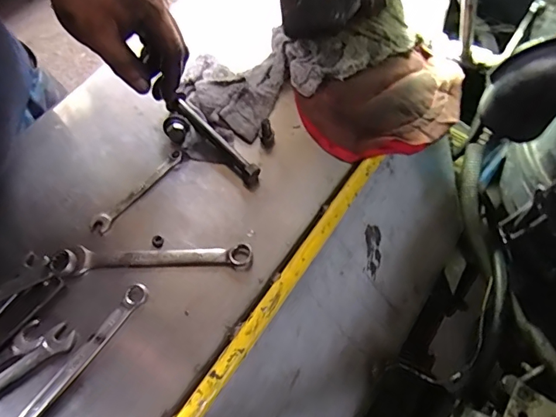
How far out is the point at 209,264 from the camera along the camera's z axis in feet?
1.352

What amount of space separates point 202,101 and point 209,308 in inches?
8.81

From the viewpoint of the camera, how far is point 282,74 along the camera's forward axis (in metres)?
0.516

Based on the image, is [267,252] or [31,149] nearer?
[267,252]

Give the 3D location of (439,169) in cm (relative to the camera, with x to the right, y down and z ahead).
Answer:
(20.7, -5.0, 59.3)

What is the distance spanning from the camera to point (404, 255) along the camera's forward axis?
548mm

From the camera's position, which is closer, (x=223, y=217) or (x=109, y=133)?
(x=223, y=217)

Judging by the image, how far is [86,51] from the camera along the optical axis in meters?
1.700

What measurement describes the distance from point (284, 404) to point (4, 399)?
0.233 metres

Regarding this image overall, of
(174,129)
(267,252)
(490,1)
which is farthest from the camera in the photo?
(490,1)

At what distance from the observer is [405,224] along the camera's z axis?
0.545 metres

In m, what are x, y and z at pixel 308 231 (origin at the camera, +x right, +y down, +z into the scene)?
(0.028, 0.022, 0.438)

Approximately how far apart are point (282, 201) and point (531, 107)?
23.4 centimetres

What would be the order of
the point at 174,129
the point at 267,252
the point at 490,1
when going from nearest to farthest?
the point at 267,252 → the point at 174,129 → the point at 490,1

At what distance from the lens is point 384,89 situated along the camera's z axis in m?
0.495

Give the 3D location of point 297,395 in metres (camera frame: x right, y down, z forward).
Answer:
(0.018, 0.180, 0.448)

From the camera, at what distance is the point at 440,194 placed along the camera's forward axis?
0.593 m

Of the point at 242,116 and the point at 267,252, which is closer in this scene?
the point at 267,252

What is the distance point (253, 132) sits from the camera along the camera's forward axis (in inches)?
19.10

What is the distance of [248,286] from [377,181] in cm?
19.4

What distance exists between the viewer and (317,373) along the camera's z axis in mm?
464

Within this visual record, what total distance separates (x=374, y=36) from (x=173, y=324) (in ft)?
1.220

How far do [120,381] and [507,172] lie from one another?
0.467 meters
